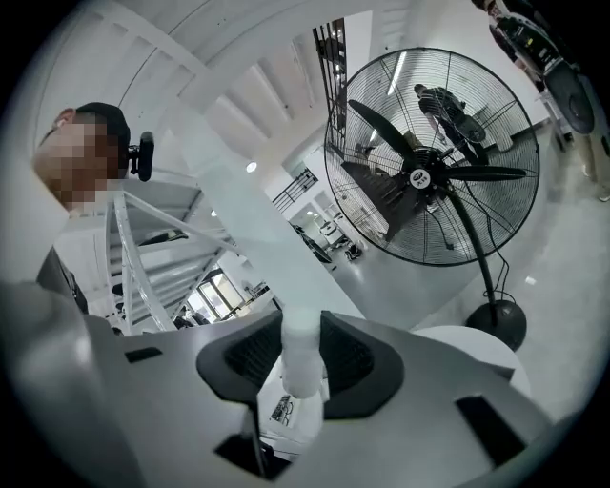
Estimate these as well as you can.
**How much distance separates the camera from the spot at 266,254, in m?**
0.653 m

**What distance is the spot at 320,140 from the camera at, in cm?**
535.7 cm

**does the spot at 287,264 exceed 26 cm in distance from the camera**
yep

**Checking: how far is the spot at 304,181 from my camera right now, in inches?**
236.7 in

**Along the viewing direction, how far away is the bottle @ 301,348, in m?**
0.097 m

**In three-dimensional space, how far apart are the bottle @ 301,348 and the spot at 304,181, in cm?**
647.4 cm

